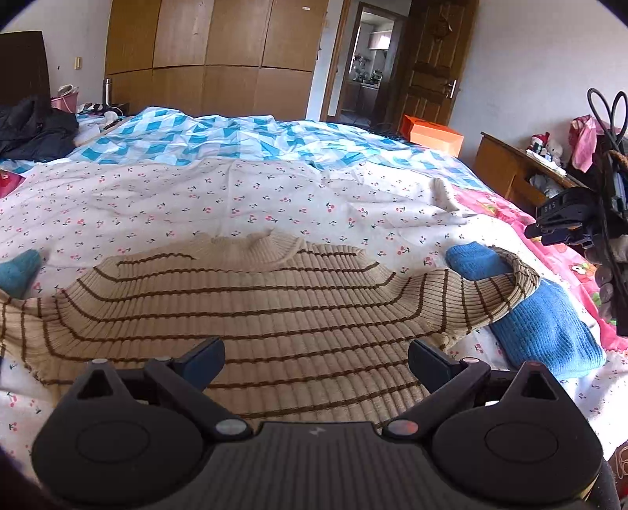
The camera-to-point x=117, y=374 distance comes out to 7.3 cm.
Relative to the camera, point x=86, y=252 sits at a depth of 31.3 cm.
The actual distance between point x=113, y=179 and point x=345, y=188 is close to 50.4 cm.
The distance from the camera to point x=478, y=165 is 147.0 cm.
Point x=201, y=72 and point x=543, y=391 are 242.0 cm apart.
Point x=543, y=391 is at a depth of 6.7 cm.
